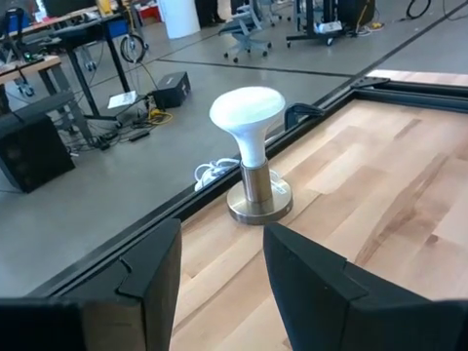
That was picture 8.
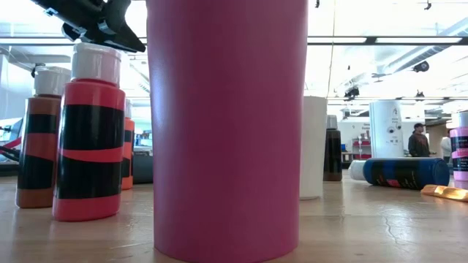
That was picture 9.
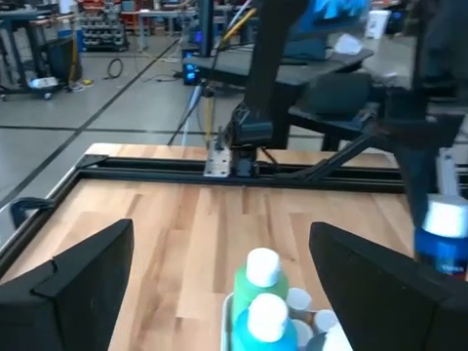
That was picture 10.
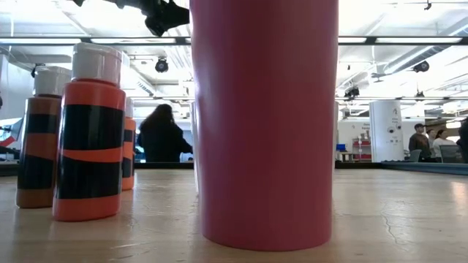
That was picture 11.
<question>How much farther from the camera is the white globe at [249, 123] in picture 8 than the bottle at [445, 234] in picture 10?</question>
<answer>6.4in</answer>
